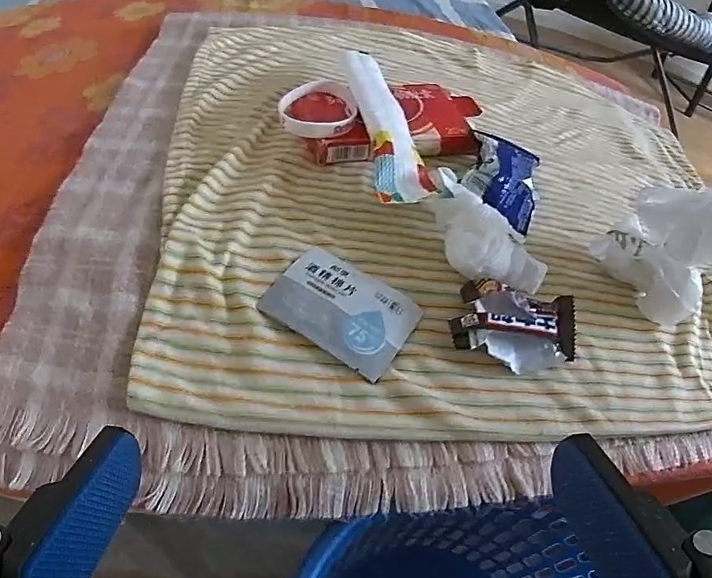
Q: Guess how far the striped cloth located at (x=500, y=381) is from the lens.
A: Somewhere near 27.0 centimetres.
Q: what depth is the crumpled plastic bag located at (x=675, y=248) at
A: Approximately 28.3 centimetres.
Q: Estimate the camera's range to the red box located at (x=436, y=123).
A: I'd say 38.3 centimetres.
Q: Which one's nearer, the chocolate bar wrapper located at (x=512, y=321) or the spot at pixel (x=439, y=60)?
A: The chocolate bar wrapper located at (x=512, y=321) is closer.
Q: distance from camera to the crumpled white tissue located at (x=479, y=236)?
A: Roughly 29.3 centimetres.
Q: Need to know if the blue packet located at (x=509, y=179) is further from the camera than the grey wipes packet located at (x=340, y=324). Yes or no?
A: Yes
